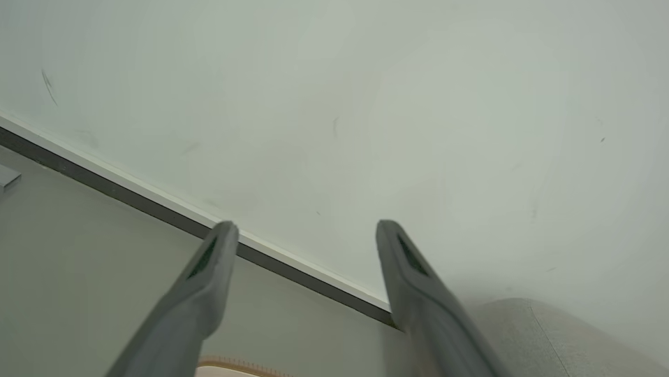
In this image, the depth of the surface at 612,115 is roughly 605 millimeters.
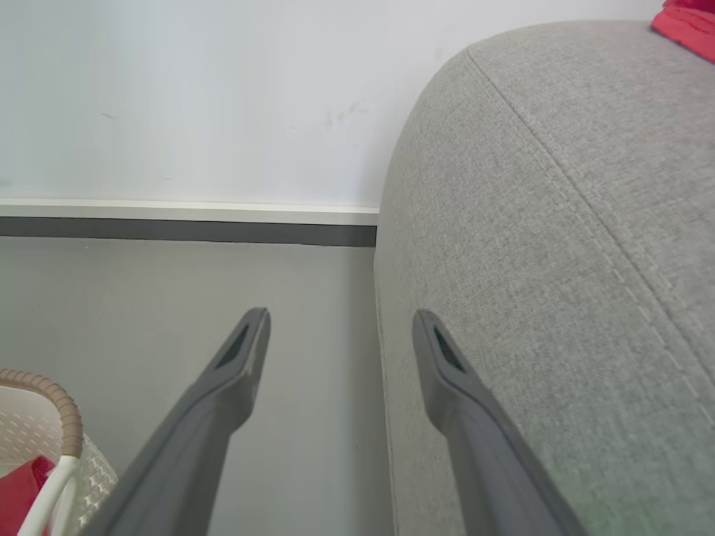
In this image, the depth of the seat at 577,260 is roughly 113 millimeters.
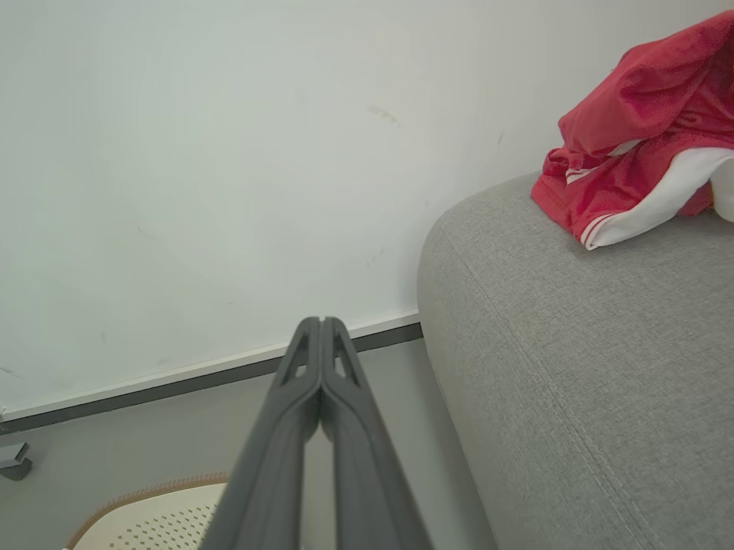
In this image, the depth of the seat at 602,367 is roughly 232 millimeters.
